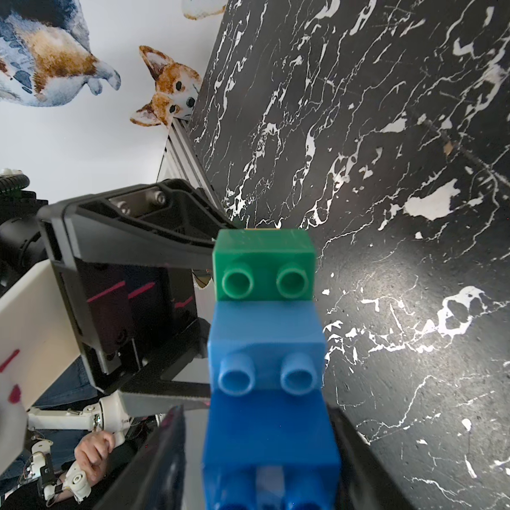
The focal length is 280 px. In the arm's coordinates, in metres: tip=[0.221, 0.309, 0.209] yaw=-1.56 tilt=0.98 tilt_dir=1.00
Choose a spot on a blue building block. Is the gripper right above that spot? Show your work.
Blue building block: pixel (265, 341)
Where the gripper would land: (258, 420)
Offset right in the picture ≈ 0.018 m
Offset up in the picture ≈ 0.031 m
Picture right, in the arm's axes = (cos(yaw), sin(yaw)) = (cos(-1.56), sin(-1.56)) = (0.011, -1.000)
Picture up, in the arm's axes = (-sin(yaw), cos(yaw)) = (1.000, 0.011)
Move = offset right * picture right + offset up * picture up = 0.018 * (0.011, -1.000) + 0.031 * (1.000, 0.011) = (0.031, -0.018) m
Target = tip + move = (0.221, 0.309) + (0.031, -0.018) = (0.252, 0.291) m
Distance to move = sqrt(0.031^2 + (-0.018)^2) = 0.036 m
Lined up (within 0.02 m)? 0.036 >= 0.02, so no
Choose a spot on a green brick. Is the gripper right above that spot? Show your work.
Green brick: pixel (263, 259)
Where the gripper would land: (258, 420)
Offset right in the picture ≈ 0.010 m
Offset up in the picture ≈ 0.050 m
Picture right, in the arm's axes = (cos(yaw), sin(yaw)) = (cos(-1.56), sin(-1.56)) = (0.011, -1.000)
Picture up, in the arm's axes = (-sin(yaw), cos(yaw)) = (1.000, 0.011)
Move = offset right * picture right + offset up * picture up = 0.010 * (0.011, -1.000) + 0.050 * (1.000, 0.011) = (0.050, -0.009) m
Target = tip + move = (0.221, 0.309) + (0.050, -0.009) = (0.271, 0.300) m
Distance to move = sqrt(0.050^2 + (-0.009)^2) = 0.051 m
Lined up (within 0.02 m)? 0.051 >= 0.02, so no
